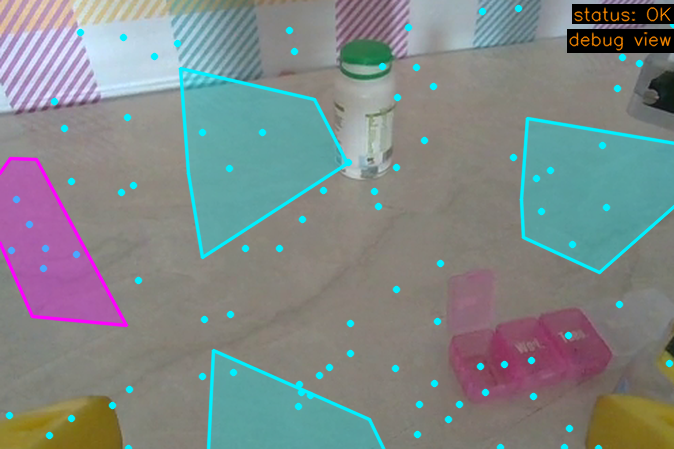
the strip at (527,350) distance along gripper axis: 171 millimeters.
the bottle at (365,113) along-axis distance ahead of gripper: 341 millimeters.
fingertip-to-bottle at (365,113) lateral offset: 13 millimeters right.
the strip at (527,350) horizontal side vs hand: Right.
